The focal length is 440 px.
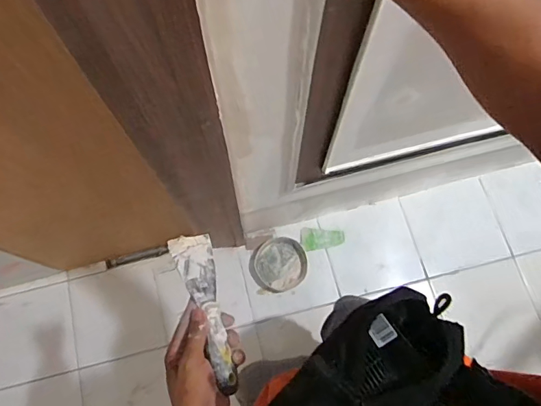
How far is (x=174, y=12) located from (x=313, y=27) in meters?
0.202

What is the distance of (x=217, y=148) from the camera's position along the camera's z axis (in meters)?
0.778

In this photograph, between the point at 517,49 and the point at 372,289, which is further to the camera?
the point at 372,289

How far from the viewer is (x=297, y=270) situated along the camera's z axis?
157.6 cm

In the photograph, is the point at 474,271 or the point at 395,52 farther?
the point at 474,271

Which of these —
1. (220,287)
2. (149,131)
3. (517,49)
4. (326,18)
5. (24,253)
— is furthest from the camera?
(220,287)

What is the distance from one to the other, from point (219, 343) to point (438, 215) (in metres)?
1.236

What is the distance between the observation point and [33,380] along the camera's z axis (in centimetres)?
150.0

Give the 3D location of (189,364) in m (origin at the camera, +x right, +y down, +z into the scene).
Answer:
(-0.090, 0.180, 0.490)

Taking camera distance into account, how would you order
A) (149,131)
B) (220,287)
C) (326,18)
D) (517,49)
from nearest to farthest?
1. (517,49)
2. (326,18)
3. (149,131)
4. (220,287)

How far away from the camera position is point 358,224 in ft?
5.309

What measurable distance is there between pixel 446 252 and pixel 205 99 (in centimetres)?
121.8

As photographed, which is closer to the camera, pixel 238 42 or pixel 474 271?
pixel 238 42

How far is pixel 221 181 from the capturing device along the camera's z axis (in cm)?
94.1

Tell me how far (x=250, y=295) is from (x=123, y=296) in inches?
18.26

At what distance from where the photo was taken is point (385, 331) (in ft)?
1.314

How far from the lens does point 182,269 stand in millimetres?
548

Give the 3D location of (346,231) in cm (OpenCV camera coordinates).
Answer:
(27.4, 10.3, 161.9)

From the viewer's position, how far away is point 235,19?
52.7 centimetres

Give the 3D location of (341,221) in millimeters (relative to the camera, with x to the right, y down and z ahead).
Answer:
(255, 68, 1610)

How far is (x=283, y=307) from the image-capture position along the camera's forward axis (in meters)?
1.548

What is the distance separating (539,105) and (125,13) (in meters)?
0.384
